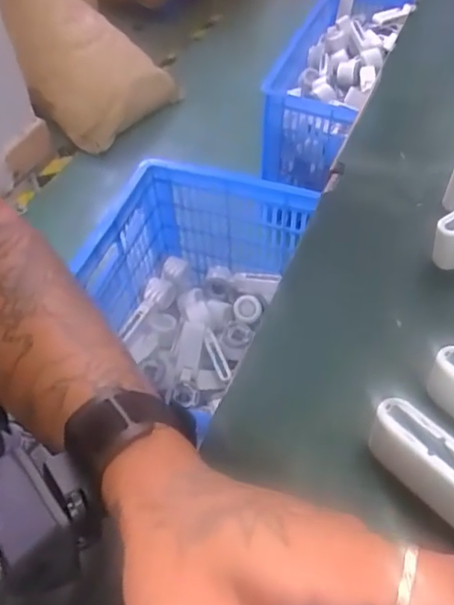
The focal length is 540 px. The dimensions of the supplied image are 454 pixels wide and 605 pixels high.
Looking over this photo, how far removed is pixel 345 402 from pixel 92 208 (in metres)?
1.375

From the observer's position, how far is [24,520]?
257 millimetres

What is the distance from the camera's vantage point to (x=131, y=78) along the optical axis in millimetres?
1535

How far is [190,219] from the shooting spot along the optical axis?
108.4 centimetres

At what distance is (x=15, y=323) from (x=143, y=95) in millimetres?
1398

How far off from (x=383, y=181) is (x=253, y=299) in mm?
618

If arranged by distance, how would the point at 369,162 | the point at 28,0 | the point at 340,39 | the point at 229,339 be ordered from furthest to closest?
the point at 28,0 > the point at 340,39 > the point at 229,339 > the point at 369,162

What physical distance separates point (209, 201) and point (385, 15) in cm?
68.1

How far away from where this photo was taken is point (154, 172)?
0.991 metres

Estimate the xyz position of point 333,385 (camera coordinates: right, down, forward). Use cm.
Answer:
(7.3, 5.6, 36.4)

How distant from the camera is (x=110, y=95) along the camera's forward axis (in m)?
1.536

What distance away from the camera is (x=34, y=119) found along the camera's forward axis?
149.7 cm

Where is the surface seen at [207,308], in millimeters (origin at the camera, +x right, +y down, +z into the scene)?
(-34, 11, 1076)

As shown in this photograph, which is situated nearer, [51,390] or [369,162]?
[51,390]

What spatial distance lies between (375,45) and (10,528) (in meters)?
1.267

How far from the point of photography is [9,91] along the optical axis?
1467mm

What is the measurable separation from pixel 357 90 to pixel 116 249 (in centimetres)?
61.5

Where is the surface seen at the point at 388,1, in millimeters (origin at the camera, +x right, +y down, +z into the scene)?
(394, -738, 1250)

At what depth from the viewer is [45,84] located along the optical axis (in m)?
1.533

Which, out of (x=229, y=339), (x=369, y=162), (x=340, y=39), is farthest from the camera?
(x=340, y=39)

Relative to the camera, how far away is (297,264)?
428 millimetres

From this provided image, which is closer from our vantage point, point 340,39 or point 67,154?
point 340,39
